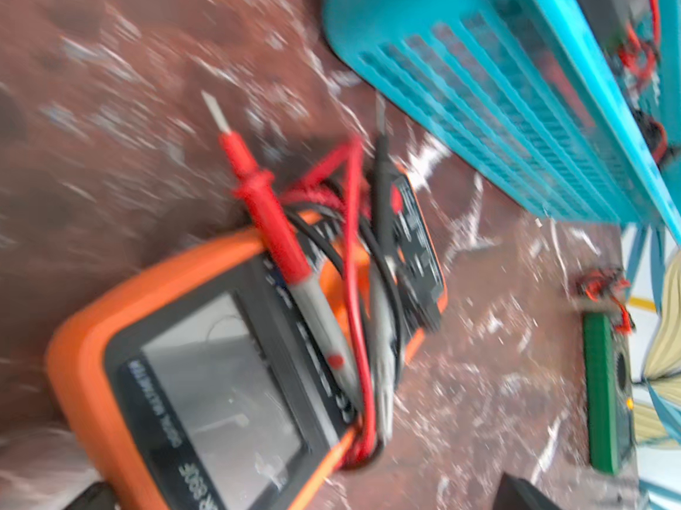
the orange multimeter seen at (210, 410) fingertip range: 33 mm
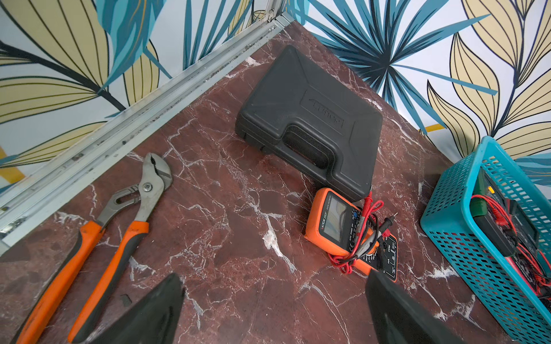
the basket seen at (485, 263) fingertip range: 435 mm
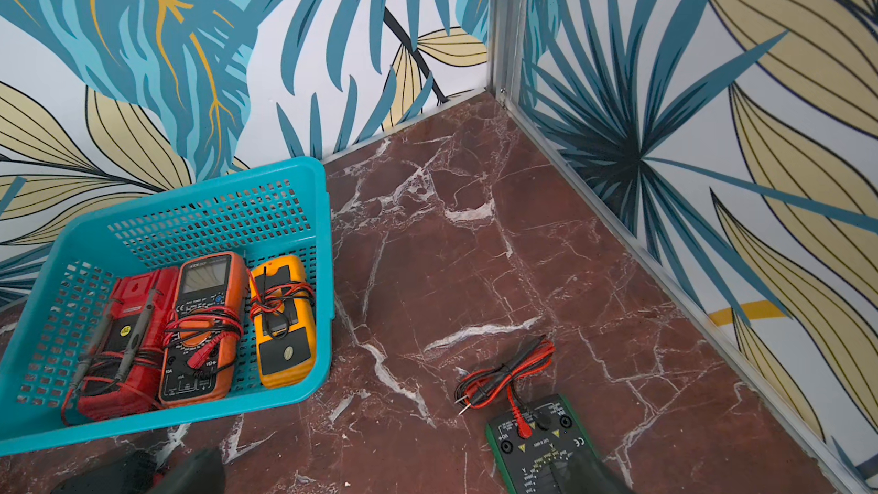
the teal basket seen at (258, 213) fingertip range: 421 mm
